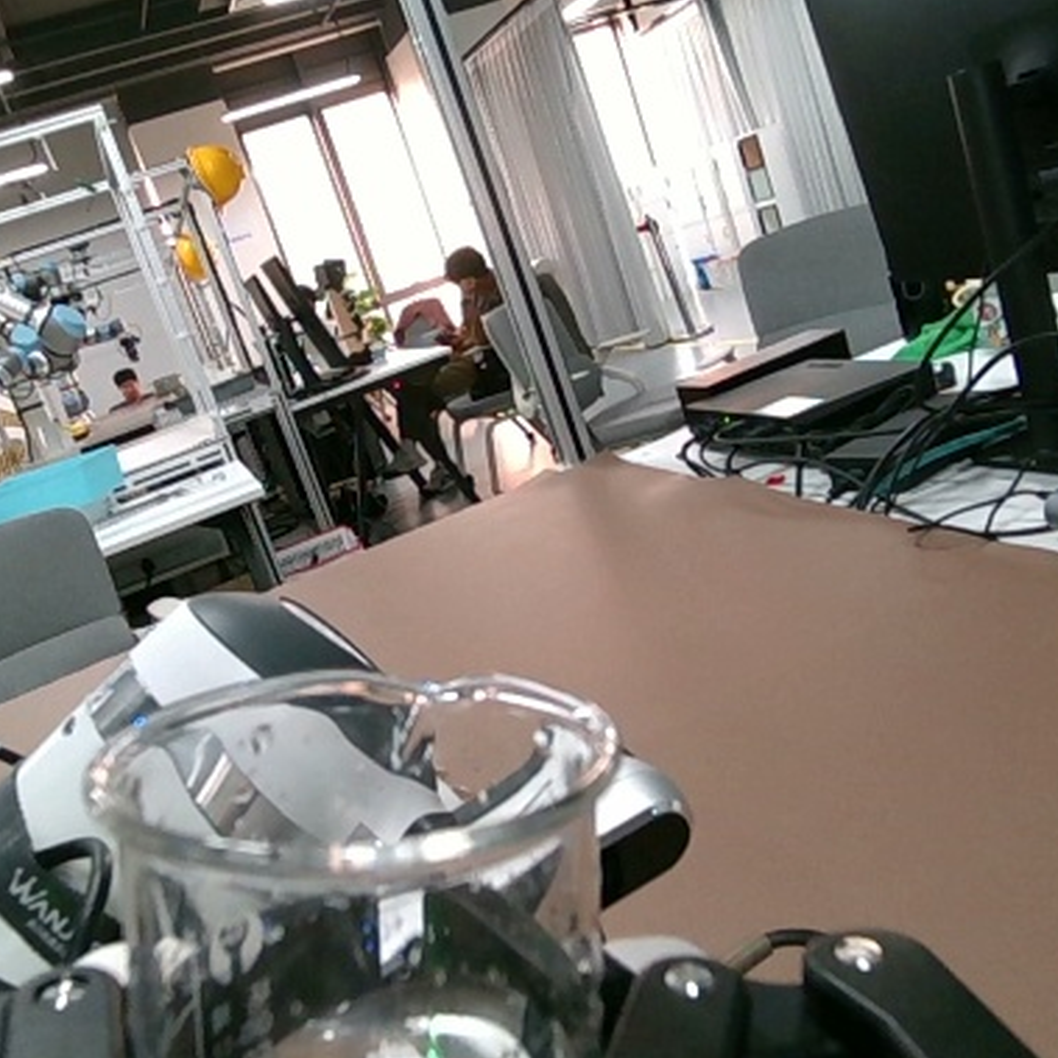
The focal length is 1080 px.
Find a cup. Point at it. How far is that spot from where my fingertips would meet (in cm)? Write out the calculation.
Where the fingertips would meet: pixel (410, 878), depth ≈ 16.4 cm
Cup: pixel (358, 855), depth ≈ 11.0 cm
Forward = object depth - fingertip depth = 11.0 - 16.4 = -5.4 cm
Right of the fingertips ≈ -0.2 cm
Down from the fingertips ≈ -2.2 cm
Total distance = √(forward² + right² + down²) = √((-5.4)² + (-0.2)² + (-2.2)²) = 5.8 cm
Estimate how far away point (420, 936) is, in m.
0.108
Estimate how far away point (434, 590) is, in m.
1.107
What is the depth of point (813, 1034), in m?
0.102
